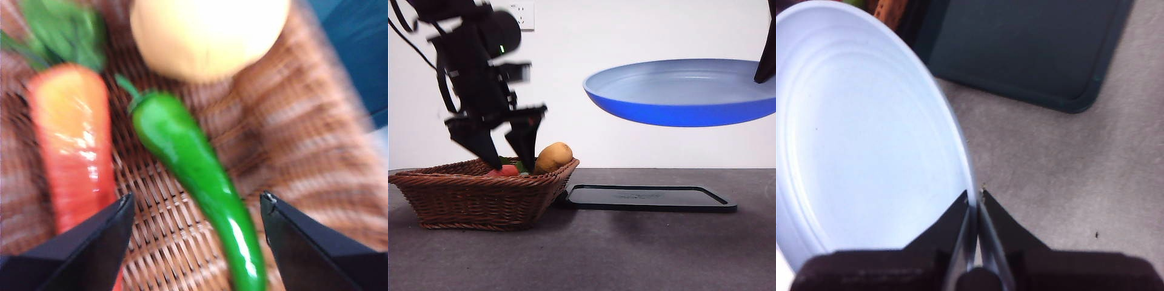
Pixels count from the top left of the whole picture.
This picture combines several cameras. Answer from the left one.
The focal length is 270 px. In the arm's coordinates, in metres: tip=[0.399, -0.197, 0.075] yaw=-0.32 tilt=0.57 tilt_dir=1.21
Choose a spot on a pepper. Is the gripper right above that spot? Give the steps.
Pepper: at (192, 173)
Where the gripper would land: (197, 202)
Gap right in the picture: about -0.002 m
Gap up in the picture: about 0.016 m
Picture right, in the arm's axes = (cos(yaw), sin(yaw)) = (cos(-0.32), sin(-0.32)) = (0.949, -0.315)
Picture up, in the arm's axes = (-sin(yaw), cos(yaw)) = (0.315, 0.949)
Move = gap right * picture right + gap up * picture up = -0.002 * (0.949, -0.315) + 0.016 * (0.315, 0.949) = (0.003, 0.016) m
Target = tip + move = (0.399, -0.197) + (0.003, 0.016) = (0.402, -0.181) m
Distance to move = sqrt(0.003^2 + 0.016^2) = 0.016 m
Lined up (within 0.02 m)? 0.016 < 0.02, so yes
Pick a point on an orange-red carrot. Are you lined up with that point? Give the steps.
Orange-red carrot: at (71, 142)
Where the gripper would land: (197, 202)
Gap right in the picture: about -0.069 m
Gap up in the picture: about 0.033 m
Picture right, in the arm's axes = (cos(yaw), sin(yaw)) = (cos(-0.32), sin(-0.32)) = (0.949, -0.315)
Picture up, in the arm's axes = (-sin(yaw), cos(yaw)) = (0.315, 0.949)
Move = gap right * picture right + gap up * picture up = -0.069 * (0.949, -0.315) + 0.033 * (0.315, 0.949) = (-0.055, 0.053) m
Target = tip + move = (0.399, -0.197) + (-0.055, 0.053) = (0.344, -0.144) m
Distance to move = sqrt((-0.055)^2 + 0.053^2) = 0.076 m
Lined up (within 0.02 m)? 0.076 >= 0.02, so no
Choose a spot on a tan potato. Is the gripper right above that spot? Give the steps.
Tan potato: at (209, 32)
Where the gripper would land: (197, 202)
Gap right in the picture: about 0.006 m
Gap up in the picture: about 0.084 m
Picture right, in the arm's axes = (cos(yaw), sin(yaw)) = (cos(-0.32), sin(-0.32)) = (0.949, -0.315)
Picture up, in the arm's axes = (-sin(yaw), cos(yaw)) = (0.315, 0.949)
Move = gap right * picture right + gap up * picture up = 0.006 * (0.949, -0.315) + 0.084 * (0.315, 0.949) = (0.032, 0.078) m
Target = tip + move = (0.399, -0.197) + (0.032, 0.078) = (0.431, -0.119) m
Distance to move = sqrt(0.032^2 + 0.078^2) = 0.084 m
Lined up (within 0.02 m)? 0.084 >= 0.02, so no
